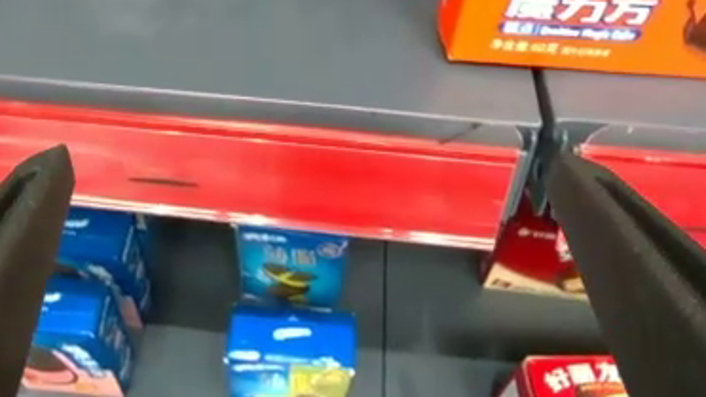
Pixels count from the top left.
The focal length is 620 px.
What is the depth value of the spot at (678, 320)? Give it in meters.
0.091 m
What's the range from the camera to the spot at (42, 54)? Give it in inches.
9.0 in
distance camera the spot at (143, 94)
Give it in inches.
8.7 in
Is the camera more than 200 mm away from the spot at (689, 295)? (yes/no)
no
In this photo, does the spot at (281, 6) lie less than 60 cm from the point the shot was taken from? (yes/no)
yes
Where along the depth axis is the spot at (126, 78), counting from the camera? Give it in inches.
8.8 in
